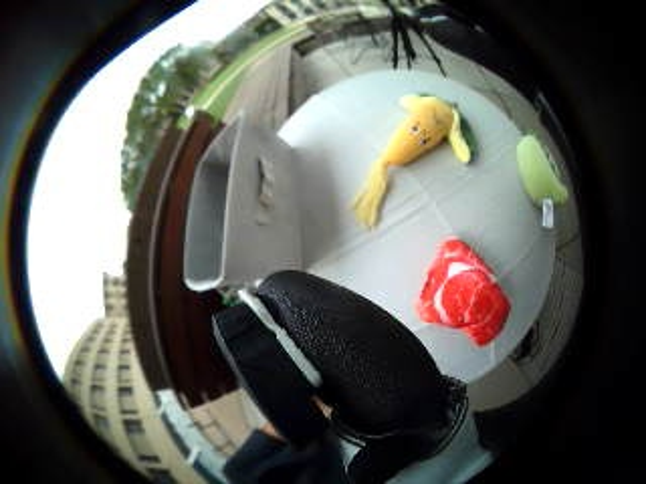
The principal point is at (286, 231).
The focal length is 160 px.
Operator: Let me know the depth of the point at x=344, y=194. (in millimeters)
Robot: Around 272 millimeters.
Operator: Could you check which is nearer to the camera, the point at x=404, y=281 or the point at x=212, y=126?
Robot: The point at x=404, y=281.
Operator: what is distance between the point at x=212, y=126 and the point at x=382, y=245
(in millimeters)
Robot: Around 1640 millimeters.
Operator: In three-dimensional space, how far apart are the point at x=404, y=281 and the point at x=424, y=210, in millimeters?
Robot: Around 108 millimeters.
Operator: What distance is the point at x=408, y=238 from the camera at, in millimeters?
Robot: Around 192 millimeters.
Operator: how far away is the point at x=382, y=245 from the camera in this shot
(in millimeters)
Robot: Around 216 millimeters.
